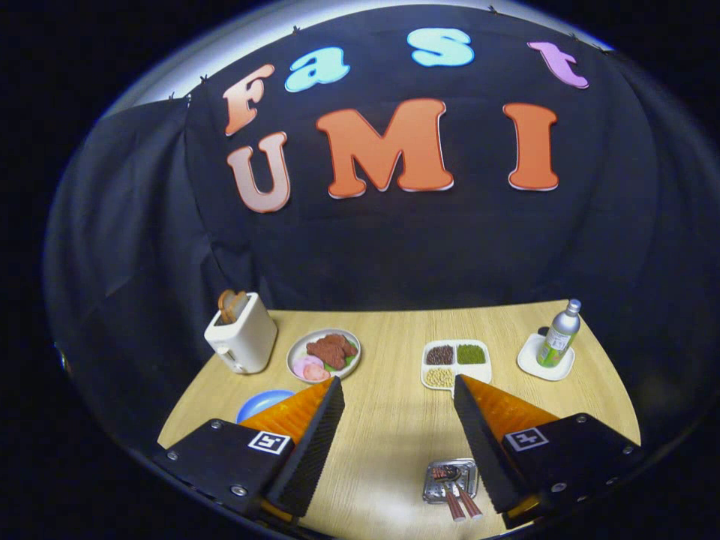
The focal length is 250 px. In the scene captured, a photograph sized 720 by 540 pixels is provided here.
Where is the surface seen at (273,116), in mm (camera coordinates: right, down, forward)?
(-298, -551, 594)

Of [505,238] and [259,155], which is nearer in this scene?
[505,238]

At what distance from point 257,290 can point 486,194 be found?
99.0cm

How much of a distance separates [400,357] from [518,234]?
49.6cm

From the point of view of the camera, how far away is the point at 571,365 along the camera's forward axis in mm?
340

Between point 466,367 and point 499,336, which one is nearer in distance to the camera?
point 466,367

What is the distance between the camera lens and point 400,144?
21.49 inches

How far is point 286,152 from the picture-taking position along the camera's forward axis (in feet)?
2.13

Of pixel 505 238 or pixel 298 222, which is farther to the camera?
pixel 298 222

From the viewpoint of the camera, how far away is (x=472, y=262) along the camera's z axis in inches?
25.98

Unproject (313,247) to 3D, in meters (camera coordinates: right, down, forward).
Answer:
(-0.158, -0.085, 0.810)

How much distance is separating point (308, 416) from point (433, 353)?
0.49 m

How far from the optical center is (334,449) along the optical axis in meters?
0.35

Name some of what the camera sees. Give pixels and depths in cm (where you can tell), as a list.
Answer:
- small silvery square metal tray (434, 491)
- green label (559, 336): 32.4 cm
- pale wood-grain table (392, 428): 37.3 cm

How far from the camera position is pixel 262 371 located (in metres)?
0.59

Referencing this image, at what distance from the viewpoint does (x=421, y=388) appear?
453 millimetres

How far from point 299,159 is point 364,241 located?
13.97 inches

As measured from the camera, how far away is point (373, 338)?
64.6 centimetres
